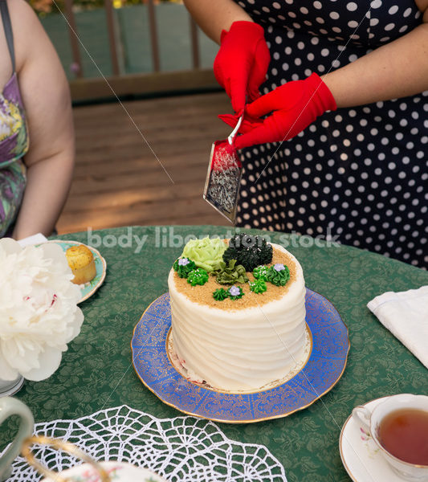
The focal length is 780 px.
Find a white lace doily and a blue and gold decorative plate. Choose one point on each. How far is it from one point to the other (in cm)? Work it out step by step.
White lace doily: pixel (154, 448), depth ~ 85.6 cm
Blue and gold decorative plate: pixel (242, 402), depth ~ 90.1 cm
Difference in the image plane ~ 10.6 cm
Depth difference = 90.1 - 85.6 = 4.5 cm
Straight-line distance = sqrt(difference in the image plane**2 + depth difference**2) = sqrt(10.6**2 + 4.5**2) = 11.5 cm
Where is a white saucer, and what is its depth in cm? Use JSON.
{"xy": [364, 453], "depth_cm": 82.2}
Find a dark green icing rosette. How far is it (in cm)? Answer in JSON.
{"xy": [248, 251], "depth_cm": 96.9}
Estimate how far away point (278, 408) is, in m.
0.883
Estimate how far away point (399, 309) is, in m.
1.000
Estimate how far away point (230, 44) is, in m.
1.204
